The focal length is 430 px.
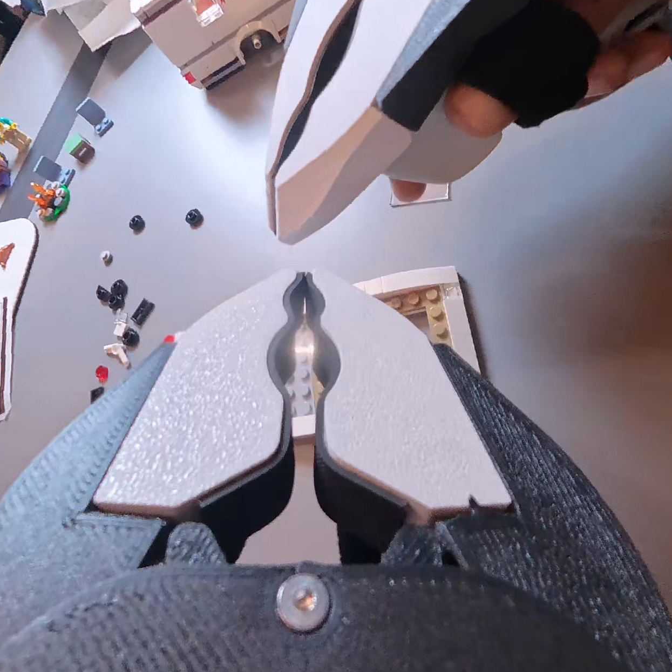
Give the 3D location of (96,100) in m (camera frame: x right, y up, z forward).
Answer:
(-0.211, 0.209, 0.352)

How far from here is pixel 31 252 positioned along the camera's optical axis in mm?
316

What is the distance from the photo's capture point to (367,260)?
0.218 m

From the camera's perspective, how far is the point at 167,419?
0.077 m

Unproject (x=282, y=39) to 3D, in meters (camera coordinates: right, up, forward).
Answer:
(-0.038, 0.206, 0.282)

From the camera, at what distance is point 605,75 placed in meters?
0.120

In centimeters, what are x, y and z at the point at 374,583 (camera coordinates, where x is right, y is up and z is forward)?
(0.4, -2.9, 5.5)

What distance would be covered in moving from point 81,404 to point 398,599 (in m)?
0.261

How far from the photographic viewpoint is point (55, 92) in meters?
0.382

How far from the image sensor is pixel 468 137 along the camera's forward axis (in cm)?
12.6

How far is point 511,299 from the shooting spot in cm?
19.0

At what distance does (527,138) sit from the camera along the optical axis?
0.677 ft

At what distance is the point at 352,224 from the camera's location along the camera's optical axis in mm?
227
